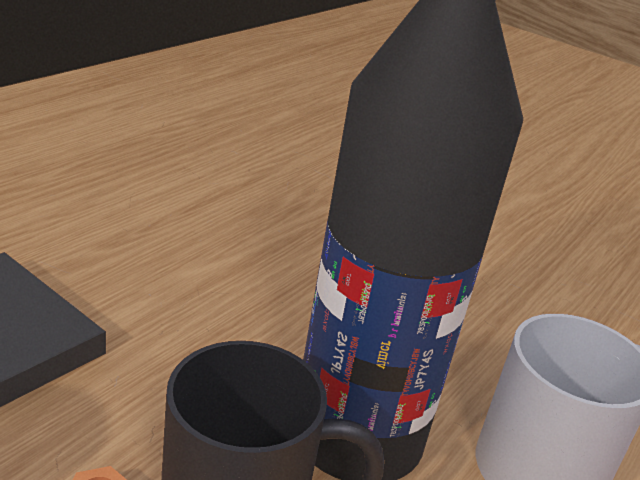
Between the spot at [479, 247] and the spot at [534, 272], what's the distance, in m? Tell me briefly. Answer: Roughly 0.333 m in a straight line.
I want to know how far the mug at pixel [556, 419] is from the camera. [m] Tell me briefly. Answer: Approximately 0.442 m.
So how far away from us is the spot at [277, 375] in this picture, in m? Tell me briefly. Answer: 0.424 m from the camera.
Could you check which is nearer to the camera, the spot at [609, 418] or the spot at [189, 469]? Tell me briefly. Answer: The spot at [189, 469] is closer.
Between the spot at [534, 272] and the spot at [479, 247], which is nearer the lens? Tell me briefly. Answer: The closer one is the spot at [479, 247].
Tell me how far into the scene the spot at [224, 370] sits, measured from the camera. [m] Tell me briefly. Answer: That's 0.423 m.
